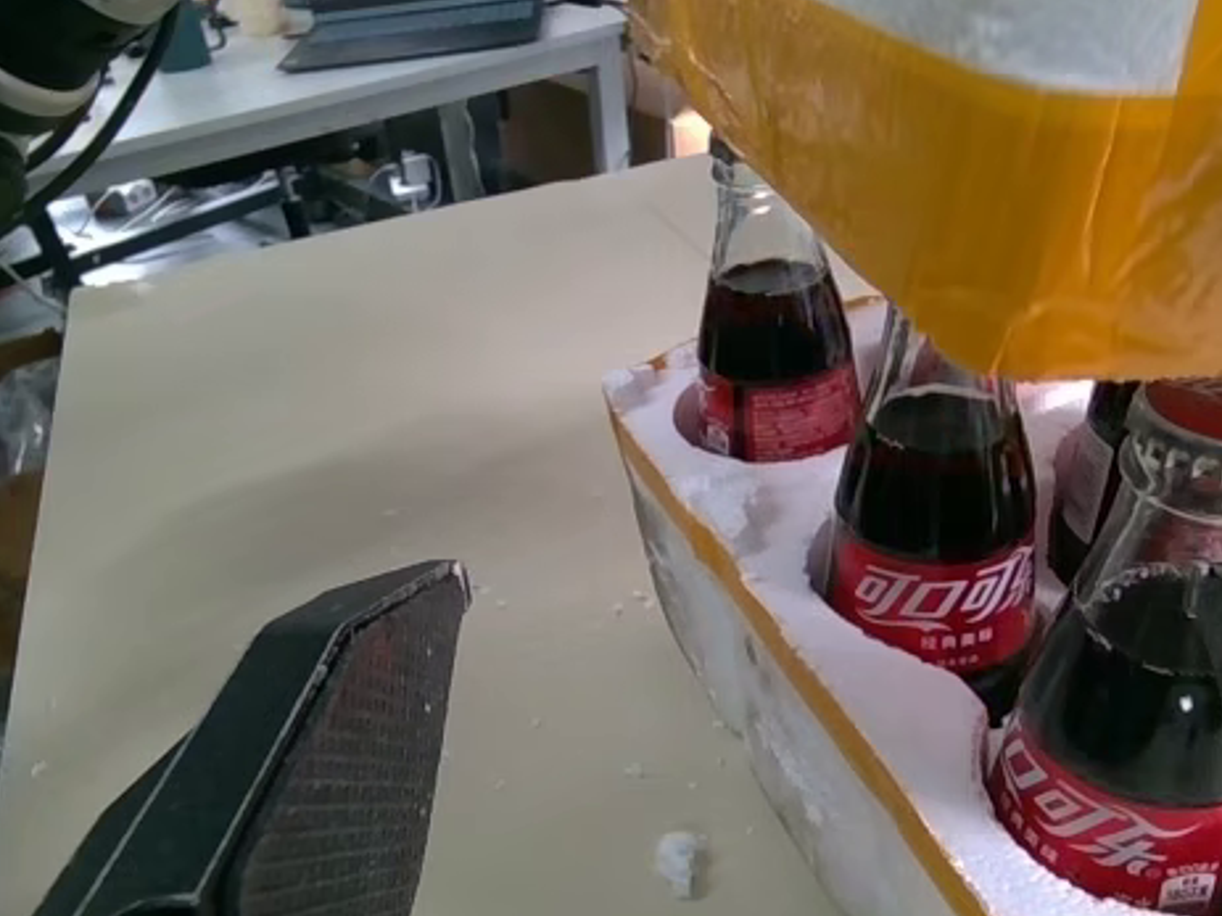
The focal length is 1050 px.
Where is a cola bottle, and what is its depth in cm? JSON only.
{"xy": [930, 558], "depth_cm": 23.8}
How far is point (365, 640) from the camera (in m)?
0.075
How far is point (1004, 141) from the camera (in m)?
0.094
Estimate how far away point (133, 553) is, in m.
0.459
